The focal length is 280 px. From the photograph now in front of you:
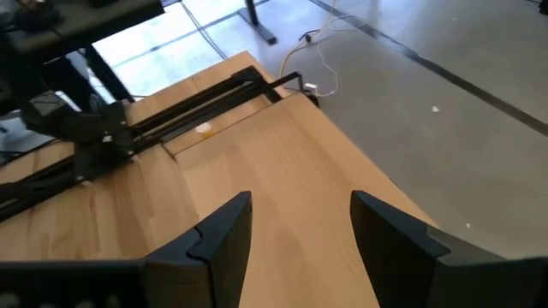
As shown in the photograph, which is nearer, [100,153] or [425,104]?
[100,153]

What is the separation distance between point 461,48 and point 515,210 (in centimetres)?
123.5

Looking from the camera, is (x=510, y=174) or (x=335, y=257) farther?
(x=510, y=174)

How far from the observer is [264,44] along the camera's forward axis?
2.390m

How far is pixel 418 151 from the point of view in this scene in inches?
58.33

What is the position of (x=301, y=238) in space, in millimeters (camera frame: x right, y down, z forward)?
(22, 82, 269)

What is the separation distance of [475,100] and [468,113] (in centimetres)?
12.0

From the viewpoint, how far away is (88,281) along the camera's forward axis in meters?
0.035

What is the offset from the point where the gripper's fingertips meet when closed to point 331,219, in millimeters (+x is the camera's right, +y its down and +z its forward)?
(42, 46, 166)

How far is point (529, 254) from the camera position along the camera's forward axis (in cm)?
110.3

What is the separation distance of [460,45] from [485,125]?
75.9cm

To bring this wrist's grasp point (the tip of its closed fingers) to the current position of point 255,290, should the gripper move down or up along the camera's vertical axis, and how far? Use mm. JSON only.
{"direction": "down", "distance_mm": 104}

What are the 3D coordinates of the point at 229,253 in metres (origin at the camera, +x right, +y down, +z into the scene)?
(-0.013, 0.026, 0.072)

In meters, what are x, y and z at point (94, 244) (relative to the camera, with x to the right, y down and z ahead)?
(-0.318, 0.156, 0.474)

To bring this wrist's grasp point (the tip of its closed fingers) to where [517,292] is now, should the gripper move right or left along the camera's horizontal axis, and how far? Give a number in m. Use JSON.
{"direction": "right", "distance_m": 0.025}

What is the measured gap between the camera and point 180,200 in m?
0.501

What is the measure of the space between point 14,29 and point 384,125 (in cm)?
161.1

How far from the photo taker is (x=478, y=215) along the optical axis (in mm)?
1227

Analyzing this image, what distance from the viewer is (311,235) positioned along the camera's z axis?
269mm

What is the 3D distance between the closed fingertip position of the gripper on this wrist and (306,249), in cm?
17.0

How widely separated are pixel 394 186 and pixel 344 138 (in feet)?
0.264

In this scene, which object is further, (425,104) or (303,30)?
(303,30)

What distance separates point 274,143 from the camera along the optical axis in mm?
344

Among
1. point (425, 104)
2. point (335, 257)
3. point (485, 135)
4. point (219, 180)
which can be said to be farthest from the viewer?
point (425, 104)

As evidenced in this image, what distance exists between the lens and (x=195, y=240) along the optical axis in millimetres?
66

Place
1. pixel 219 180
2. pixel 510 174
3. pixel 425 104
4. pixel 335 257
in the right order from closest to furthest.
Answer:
1. pixel 335 257
2. pixel 219 180
3. pixel 510 174
4. pixel 425 104

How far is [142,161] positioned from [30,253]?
24.0cm
